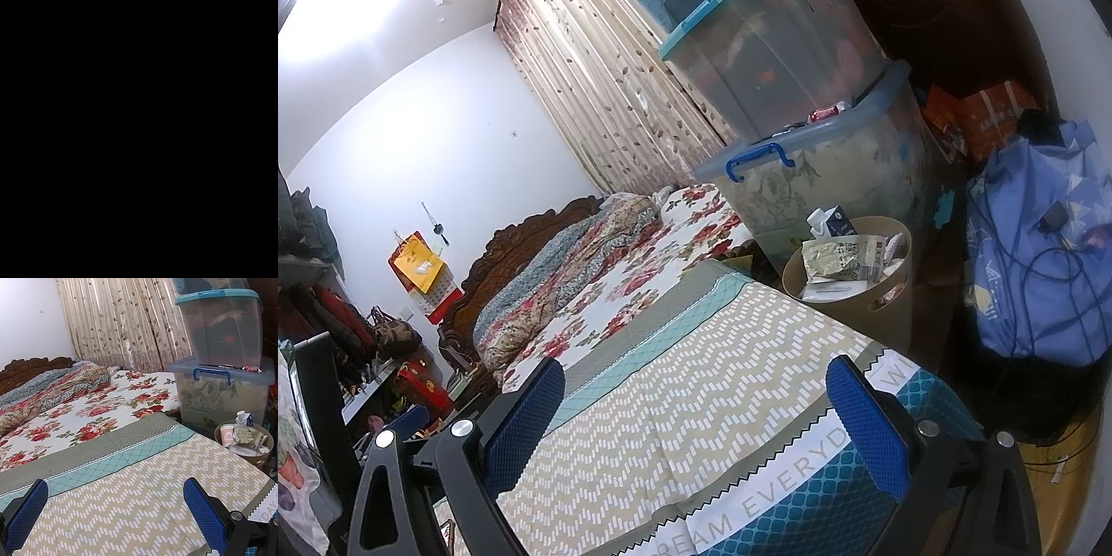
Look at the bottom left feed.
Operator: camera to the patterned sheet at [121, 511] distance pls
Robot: 29.8 centimeters
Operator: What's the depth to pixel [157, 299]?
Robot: 119.4 centimeters
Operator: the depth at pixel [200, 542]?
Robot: 21.2 centimeters
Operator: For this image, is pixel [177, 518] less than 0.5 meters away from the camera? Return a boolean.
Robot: true
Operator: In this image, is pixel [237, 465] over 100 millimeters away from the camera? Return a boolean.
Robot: true
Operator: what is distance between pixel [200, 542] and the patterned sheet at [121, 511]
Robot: 16.7 centimeters
